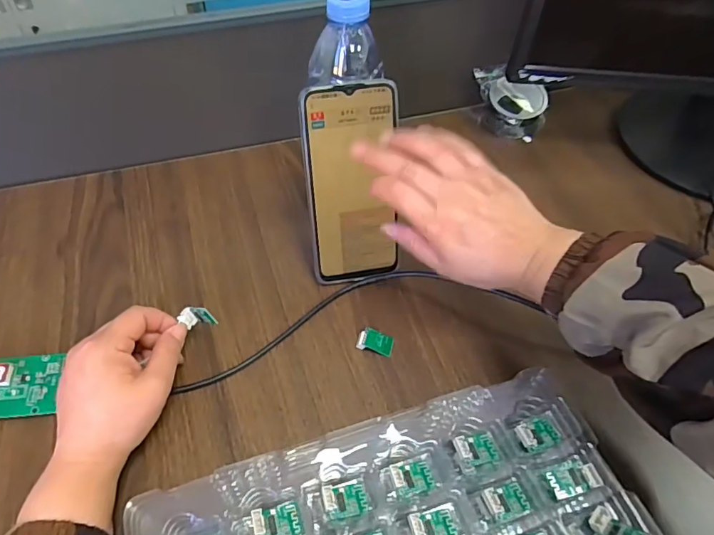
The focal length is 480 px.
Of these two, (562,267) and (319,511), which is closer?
(319,511)

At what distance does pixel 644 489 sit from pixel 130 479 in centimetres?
35.3

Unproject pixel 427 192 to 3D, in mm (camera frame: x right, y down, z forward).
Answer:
(46, -50, 330)

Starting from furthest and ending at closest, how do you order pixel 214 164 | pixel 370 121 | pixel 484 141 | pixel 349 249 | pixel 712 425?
pixel 484 141 → pixel 214 164 → pixel 349 249 → pixel 370 121 → pixel 712 425

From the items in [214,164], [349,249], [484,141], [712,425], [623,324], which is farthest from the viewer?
[484,141]

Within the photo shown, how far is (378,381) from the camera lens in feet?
1.238

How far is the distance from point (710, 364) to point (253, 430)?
0.276 m

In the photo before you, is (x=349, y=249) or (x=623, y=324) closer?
(x=623, y=324)

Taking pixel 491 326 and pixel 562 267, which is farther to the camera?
pixel 491 326

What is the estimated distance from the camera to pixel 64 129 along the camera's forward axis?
2.000 ft

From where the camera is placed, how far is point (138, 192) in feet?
1.570

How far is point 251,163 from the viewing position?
0.524 m

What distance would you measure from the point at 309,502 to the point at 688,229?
1.461ft

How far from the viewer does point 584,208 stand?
50.7cm

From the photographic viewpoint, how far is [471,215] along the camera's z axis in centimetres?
32.6

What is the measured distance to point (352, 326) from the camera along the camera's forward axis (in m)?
0.405

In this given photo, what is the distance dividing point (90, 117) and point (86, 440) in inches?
19.35

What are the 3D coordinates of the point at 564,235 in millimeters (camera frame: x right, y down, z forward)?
(134, -21, 327)

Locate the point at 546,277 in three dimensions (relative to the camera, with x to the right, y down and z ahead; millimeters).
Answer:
(120, 7, 321)

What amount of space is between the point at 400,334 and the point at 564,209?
233 mm

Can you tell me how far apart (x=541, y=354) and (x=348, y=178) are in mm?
212

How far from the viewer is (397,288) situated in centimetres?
43.1

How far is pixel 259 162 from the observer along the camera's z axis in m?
0.525
